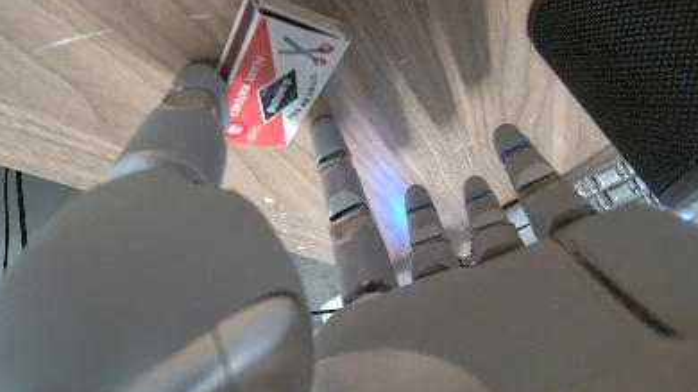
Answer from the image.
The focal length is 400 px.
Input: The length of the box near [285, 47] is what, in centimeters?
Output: 4.7
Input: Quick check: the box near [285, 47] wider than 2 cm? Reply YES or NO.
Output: YES
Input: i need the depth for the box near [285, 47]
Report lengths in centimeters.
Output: 12.7
